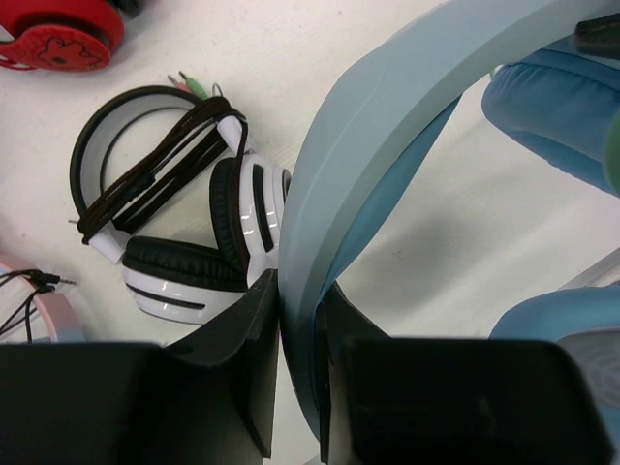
depth at the spot at (246, 201): 10.0 in
depth at the spot at (360, 19): 13.7 in
depth at the spot at (410, 283): 13.9 in
depth at the spot at (413, 198): 13.9 in
